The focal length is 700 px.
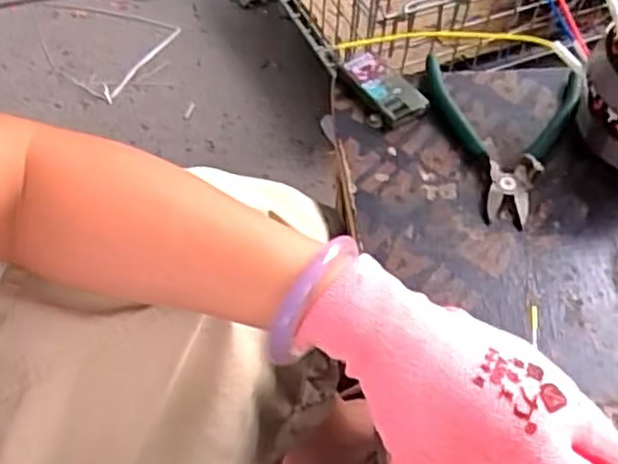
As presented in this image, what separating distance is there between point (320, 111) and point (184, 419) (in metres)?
0.943

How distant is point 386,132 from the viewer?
1.625 ft

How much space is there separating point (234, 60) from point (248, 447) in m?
1.075

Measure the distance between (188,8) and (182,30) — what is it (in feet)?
0.261

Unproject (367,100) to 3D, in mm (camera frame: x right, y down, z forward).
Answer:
(42, -95, 507)

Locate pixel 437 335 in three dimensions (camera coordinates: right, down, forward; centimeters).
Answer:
(5.7, 4.6, 31.1)

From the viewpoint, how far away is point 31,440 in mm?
373

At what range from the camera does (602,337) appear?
0.413 meters

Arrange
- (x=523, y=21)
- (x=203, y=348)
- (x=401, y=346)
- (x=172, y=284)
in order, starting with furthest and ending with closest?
(x=523, y=21)
(x=203, y=348)
(x=172, y=284)
(x=401, y=346)

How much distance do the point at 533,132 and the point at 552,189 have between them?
49 mm

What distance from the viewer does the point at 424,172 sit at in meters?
0.478

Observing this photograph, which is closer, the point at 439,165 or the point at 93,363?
the point at 93,363

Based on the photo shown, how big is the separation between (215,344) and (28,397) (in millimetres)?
103

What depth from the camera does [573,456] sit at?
0.292 meters

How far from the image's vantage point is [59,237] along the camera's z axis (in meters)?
0.350

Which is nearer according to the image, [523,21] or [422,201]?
[422,201]

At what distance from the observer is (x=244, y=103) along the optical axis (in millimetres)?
1335

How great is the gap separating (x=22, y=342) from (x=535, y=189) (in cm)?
33.0

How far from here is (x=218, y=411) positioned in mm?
425

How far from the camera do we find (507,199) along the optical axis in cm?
46.0

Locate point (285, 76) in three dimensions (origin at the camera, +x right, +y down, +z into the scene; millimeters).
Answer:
(-47, -307, 1382)

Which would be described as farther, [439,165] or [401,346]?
[439,165]

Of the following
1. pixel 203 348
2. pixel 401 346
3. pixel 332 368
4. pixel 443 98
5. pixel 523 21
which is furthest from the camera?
pixel 523 21
